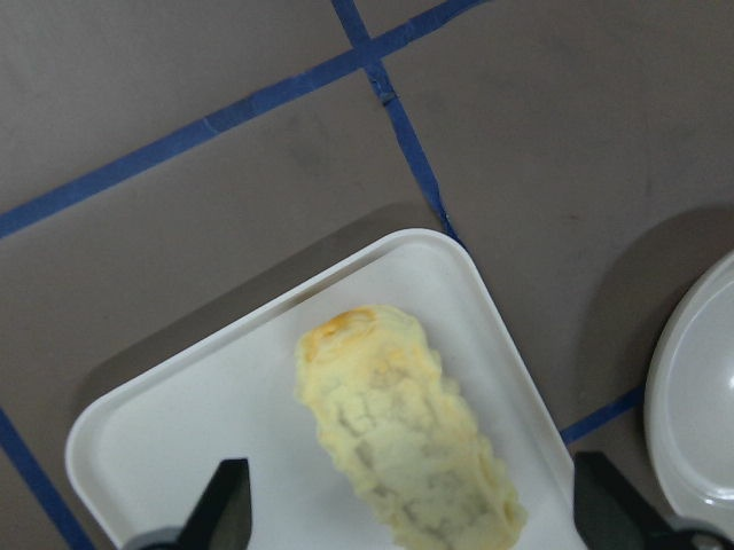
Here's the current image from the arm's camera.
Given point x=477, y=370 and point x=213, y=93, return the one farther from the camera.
point x=477, y=370
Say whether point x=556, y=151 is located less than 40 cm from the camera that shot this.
yes
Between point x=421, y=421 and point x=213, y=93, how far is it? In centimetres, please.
18 cm
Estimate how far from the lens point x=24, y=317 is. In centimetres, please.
25 cm
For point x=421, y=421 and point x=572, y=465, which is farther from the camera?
point x=572, y=465
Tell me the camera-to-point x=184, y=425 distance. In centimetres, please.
27 cm
